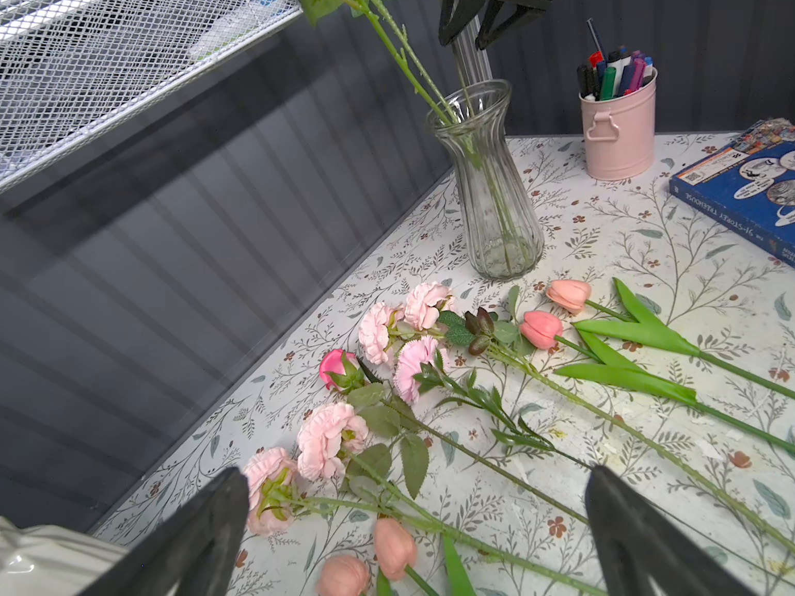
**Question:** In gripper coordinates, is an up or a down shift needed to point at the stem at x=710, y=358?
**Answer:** down

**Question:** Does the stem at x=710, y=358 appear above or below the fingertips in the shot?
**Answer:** above

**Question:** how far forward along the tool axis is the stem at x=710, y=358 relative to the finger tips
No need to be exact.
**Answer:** 0.19 metres

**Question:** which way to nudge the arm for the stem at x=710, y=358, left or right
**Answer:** right

